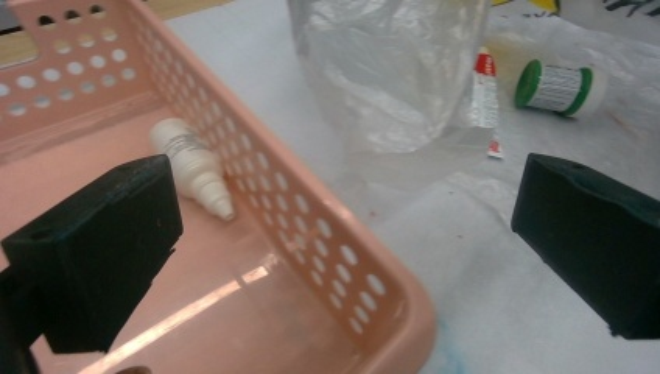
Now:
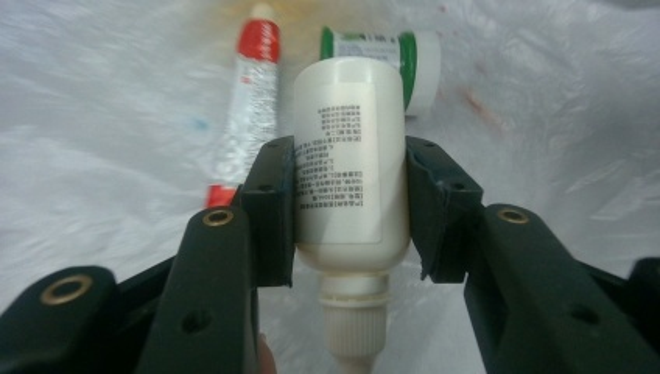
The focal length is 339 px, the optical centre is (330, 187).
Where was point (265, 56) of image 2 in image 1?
[488, 73]
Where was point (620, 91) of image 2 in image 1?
out of view
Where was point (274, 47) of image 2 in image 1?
[493, 69]
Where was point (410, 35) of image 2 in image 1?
[586, 69]
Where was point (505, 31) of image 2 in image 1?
[640, 82]
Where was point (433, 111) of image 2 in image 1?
[589, 119]
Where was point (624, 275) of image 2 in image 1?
out of view
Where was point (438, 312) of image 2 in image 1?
hidden
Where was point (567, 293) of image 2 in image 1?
on the gripper
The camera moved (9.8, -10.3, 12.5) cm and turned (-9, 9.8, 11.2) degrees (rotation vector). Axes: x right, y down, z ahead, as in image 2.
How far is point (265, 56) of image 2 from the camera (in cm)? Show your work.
In image 1: (488, 73)
Lens distortion: small
Without the rotation = (488, 73) rotated by (9, -9.8, -11.2) degrees = (401, -5)
Parallax in x = 401 - 265 = 136 px
Pixels from centre = 401 - 330 = 71 px
Depth = (focal length × move right - pixels from centre × move ahead) / parallax = (339 × 9.8 - 71 × 12.5) / 136 = (3322.2 - 887.5) / 136 = 2434.7 / 136 = 17.9 cm
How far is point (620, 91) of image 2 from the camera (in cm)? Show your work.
In image 1: out of view, so can't triangulate
Depth ≈ 20.8 cm
